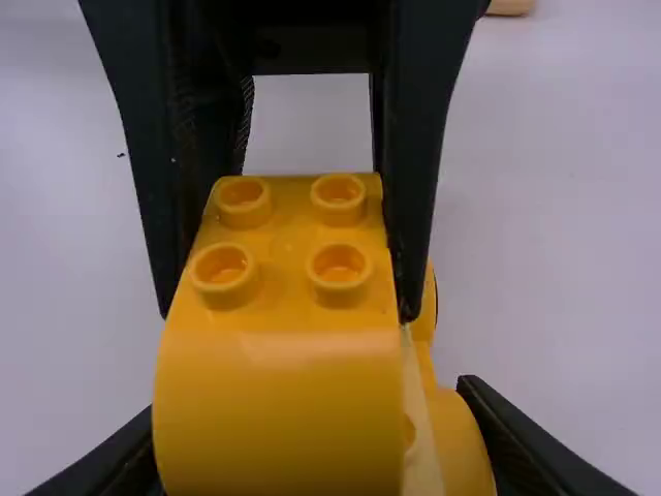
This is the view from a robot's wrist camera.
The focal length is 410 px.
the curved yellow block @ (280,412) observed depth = 5.6 cm.
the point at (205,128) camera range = 9.6 cm.
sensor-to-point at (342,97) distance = 23.2 cm.
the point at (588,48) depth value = 31.4 cm.
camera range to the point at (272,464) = 5.7 cm.
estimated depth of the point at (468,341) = 12.6 cm.
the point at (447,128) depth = 21.5 cm.
